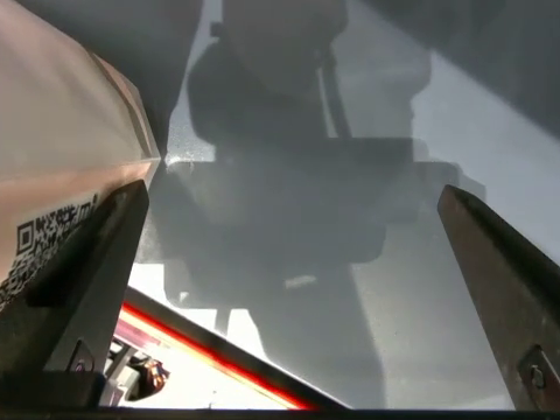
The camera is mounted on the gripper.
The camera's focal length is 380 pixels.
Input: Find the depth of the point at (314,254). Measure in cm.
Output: 14.5 centimeters
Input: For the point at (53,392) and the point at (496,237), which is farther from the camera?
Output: the point at (496,237)
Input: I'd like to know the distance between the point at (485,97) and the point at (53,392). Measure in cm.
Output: 15.4 centimeters
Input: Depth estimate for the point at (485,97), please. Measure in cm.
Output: 14.0 centimeters
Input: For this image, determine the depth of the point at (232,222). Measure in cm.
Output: 14.2 centimeters
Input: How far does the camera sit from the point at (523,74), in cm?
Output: 14.0 centimeters
